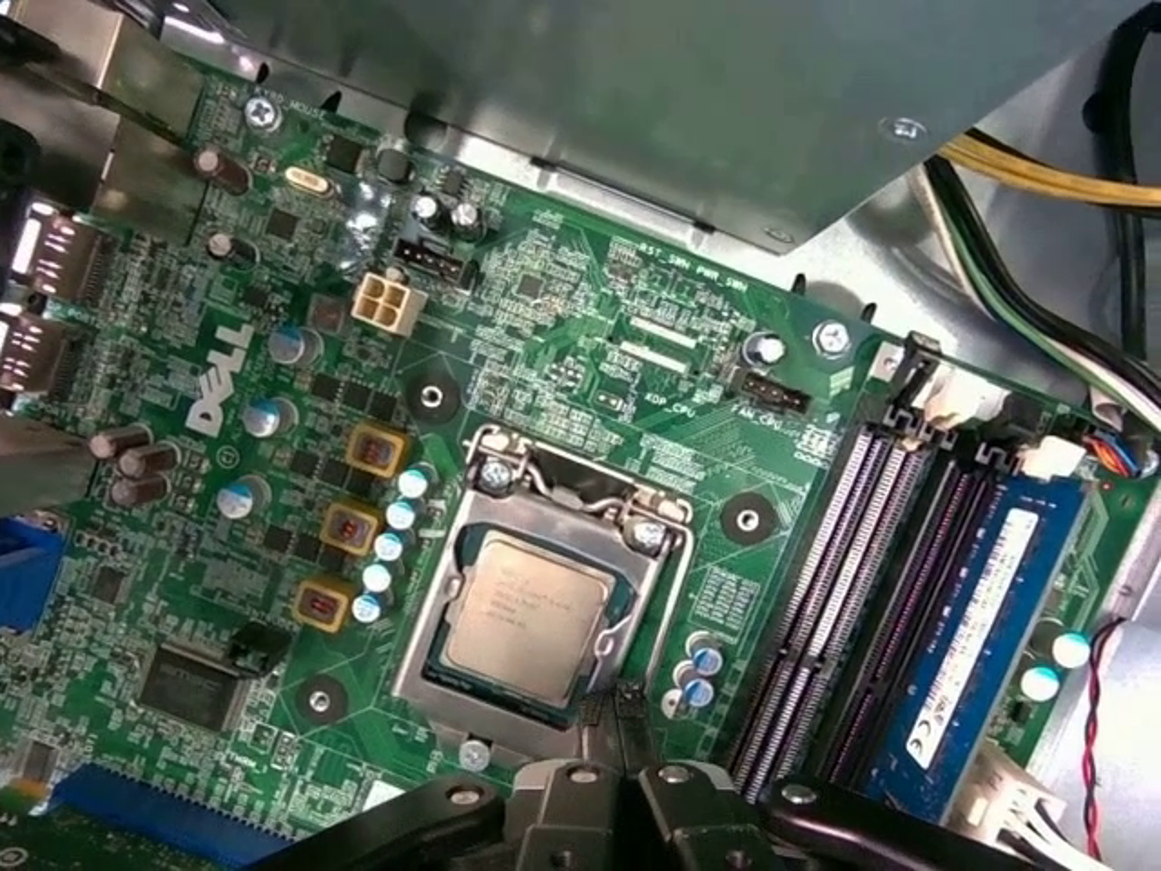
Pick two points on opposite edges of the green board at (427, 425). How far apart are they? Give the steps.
Real span ≈ 15.7 cm
Edges: (275, 829), (517, 190)
Span in the image = √((517 − 275)² + (829 − 190)²) = 683 px
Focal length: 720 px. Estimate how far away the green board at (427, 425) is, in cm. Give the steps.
Depth = focal length × real span ÷ span in the image = 720 × 15.7 ÷ 683 = 16.6 cm
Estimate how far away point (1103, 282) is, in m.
0.163
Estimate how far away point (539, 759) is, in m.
0.161
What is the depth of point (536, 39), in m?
0.104
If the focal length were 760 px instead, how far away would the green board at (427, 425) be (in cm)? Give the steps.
Depth = focal length × real span ÷ span in the image = 760 × 15.7 ÷ 683 = 17.5 cm
